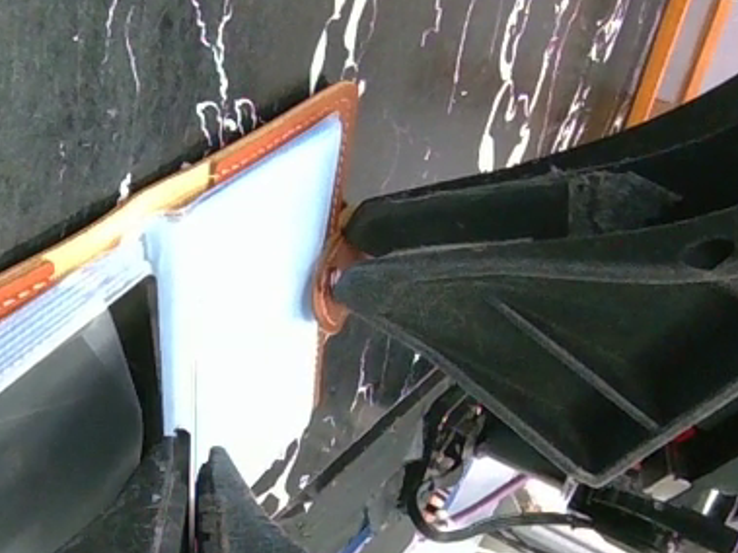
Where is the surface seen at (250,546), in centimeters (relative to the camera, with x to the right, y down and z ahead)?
(-1.3, 3.0, 9.1)

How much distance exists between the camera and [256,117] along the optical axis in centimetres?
18.1

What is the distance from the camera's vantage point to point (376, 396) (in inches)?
13.32

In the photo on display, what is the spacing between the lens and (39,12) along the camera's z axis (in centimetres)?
11.7

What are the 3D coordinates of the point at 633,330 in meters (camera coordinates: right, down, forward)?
(0.058, 0.013, 0.204)

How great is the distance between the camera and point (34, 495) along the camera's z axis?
0.131 meters

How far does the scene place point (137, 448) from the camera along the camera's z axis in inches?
6.35

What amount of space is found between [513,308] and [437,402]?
0.242 metres

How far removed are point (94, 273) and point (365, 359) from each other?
0.590 feet

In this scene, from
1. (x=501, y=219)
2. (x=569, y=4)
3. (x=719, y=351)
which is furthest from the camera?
(x=569, y=4)

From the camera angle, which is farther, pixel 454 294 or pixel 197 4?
pixel 454 294

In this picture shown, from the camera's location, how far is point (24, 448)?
0.410 ft

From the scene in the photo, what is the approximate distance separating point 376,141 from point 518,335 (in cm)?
7.0

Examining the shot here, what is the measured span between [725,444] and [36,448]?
6.29 inches

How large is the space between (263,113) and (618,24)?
327mm

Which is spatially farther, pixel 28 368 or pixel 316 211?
pixel 316 211

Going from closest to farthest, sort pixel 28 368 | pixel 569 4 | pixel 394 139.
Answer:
pixel 28 368 → pixel 394 139 → pixel 569 4

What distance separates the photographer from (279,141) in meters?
0.187

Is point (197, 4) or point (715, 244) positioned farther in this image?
point (715, 244)

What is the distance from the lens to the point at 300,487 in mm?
298

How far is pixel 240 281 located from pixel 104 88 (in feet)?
0.200

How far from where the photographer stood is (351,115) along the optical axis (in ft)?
0.720

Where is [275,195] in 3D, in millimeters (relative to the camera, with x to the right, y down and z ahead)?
(-21, -18, 187)
